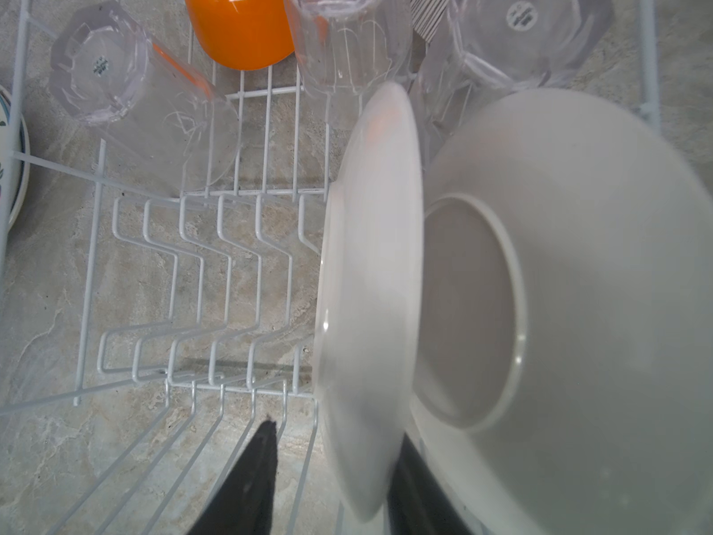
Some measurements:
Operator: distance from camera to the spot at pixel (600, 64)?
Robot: The depth of the spot at pixel (600, 64) is 9.6 inches.
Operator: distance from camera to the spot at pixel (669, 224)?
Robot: The depth of the spot at pixel (669, 224) is 3.1 inches.
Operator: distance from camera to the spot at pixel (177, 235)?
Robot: The depth of the spot at pixel (177, 235) is 10.5 inches.
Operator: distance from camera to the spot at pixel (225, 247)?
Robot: The depth of the spot at pixel (225, 247) is 10.2 inches.
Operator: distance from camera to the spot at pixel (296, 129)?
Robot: The depth of the spot at pixel (296, 129) is 10.2 inches.
